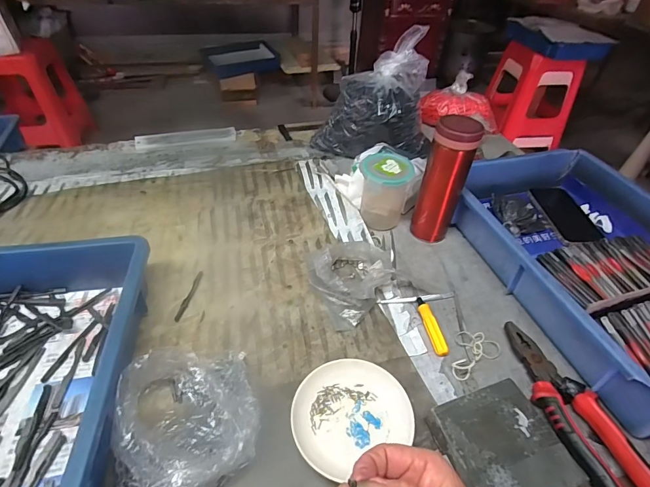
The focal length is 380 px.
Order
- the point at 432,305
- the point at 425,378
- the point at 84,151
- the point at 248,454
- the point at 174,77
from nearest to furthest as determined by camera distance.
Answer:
the point at 248,454 < the point at 425,378 < the point at 432,305 < the point at 84,151 < the point at 174,77

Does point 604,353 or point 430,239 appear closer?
point 604,353

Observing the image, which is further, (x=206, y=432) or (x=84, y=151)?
(x=84, y=151)

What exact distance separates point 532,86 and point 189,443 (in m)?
2.21

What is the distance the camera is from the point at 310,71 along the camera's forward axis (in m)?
2.38

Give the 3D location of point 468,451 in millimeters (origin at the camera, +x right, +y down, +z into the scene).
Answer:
(132, 191, 345)

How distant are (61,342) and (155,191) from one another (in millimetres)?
303

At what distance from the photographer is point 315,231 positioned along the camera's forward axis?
604 millimetres

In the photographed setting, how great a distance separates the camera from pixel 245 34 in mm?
2482

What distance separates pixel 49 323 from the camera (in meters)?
0.44

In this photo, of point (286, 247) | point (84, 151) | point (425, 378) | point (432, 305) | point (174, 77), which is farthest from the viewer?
point (174, 77)

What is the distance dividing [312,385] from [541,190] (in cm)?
63.6

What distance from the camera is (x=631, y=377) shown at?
1.186ft

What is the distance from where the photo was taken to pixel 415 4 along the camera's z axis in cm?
246.5

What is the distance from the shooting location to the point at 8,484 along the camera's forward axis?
0.33 m

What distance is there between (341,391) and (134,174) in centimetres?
54.3

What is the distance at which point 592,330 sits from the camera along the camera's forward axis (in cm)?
39.8

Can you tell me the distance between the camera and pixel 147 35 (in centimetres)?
237.4

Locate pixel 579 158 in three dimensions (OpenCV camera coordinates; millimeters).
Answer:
(465, -156, 688)

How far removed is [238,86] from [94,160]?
1875 millimetres

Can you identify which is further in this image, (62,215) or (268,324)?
(62,215)

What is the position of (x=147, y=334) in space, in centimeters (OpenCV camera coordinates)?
(-21.3, 11.0, 45.3)

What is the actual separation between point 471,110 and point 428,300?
1.707ft
